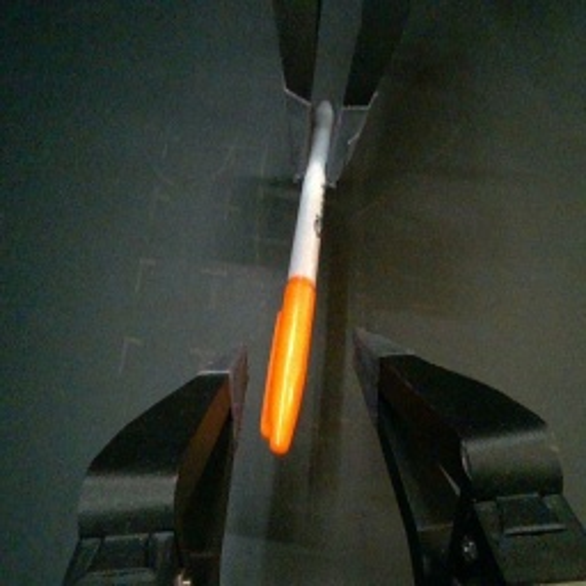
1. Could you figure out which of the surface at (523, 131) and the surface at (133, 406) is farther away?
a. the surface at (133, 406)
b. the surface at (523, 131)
b.
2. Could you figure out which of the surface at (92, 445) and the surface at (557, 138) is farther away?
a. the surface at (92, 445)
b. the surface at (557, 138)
b.
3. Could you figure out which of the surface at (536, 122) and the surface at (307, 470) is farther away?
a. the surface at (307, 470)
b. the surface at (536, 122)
b.
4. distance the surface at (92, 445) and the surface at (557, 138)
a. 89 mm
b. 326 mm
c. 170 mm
b.
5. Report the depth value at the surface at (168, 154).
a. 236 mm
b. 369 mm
a.
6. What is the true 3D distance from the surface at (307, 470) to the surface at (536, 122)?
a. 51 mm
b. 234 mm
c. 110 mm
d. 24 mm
b.
